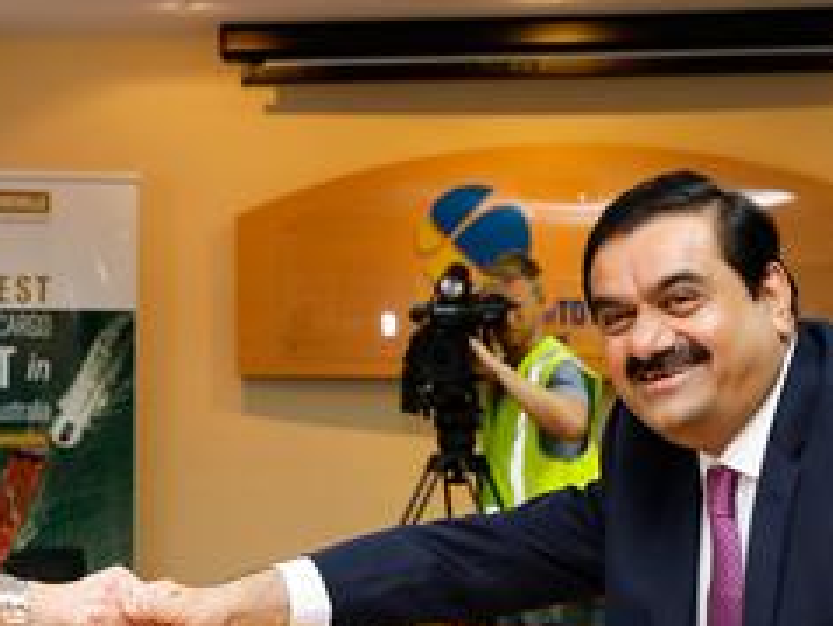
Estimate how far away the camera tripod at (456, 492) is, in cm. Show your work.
Edges: (399, 521), (501, 506)
Actual size ≈ 26.7 cm
Size in the image = √((501 − 399)² + (521 − 506)²) = 103 px
Focal length ≈ 2030 px
Distance = focal length × actual size / size in the image = 2030 × 26.7 / 103 = 526.2 cm
